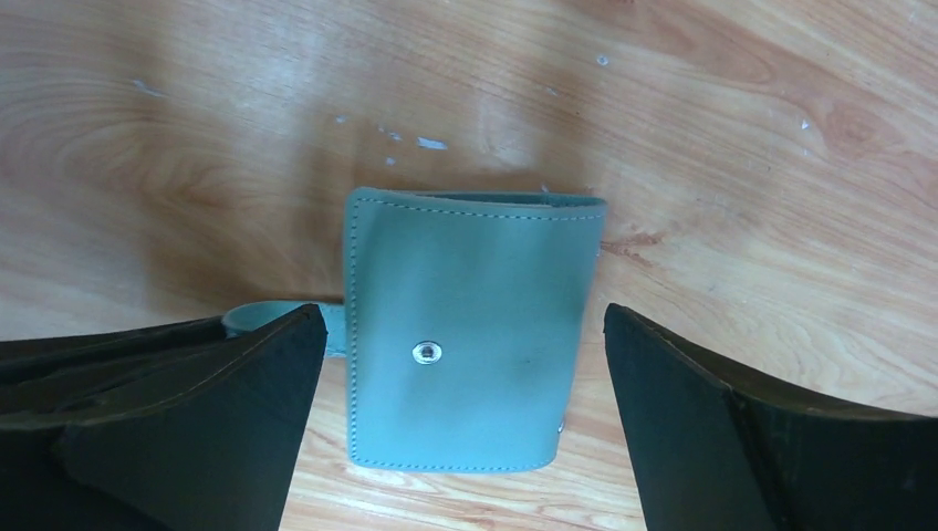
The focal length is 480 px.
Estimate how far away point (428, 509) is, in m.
0.208
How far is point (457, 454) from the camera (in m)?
0.169
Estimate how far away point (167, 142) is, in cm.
13.5
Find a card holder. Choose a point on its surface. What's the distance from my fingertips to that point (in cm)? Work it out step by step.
Where the fingertips would meet: pixel (462, 318), depth: about 14.9 cm
Card holder: pixel (470, 264), depth: about 13.9 cm
Forward = object depth - fingertip depth = 13.9 - 14.9 = -1.0 cm
Right of the fingertips: about 0.2 cm
Down from the fingertips: about -1.7 cm
Straight-line distance = sqrt(forward^2 + right^2 + down^2) = sqrt((-1.0)^2 + 0.2^2 + (-1.7)^2) = 2.0 cm
